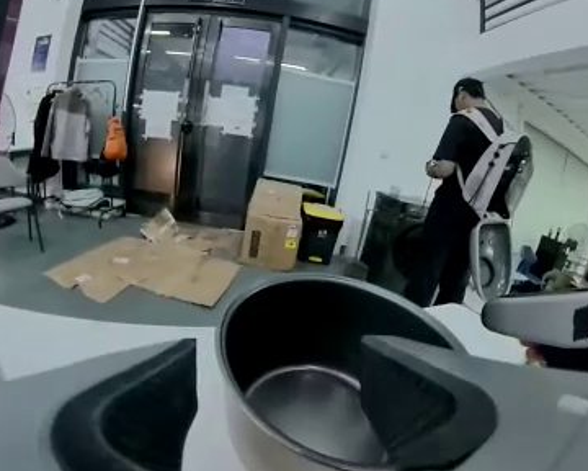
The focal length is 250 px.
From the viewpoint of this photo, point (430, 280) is 127.3 cm away.
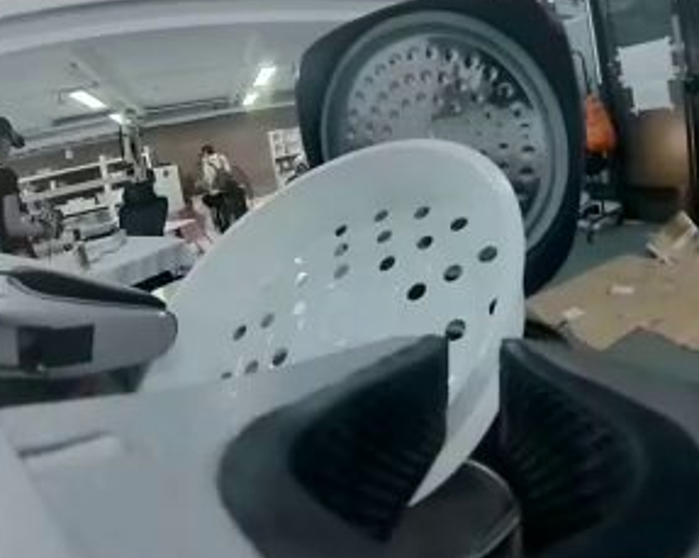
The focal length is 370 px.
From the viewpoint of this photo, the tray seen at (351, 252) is 20.7 cm away.
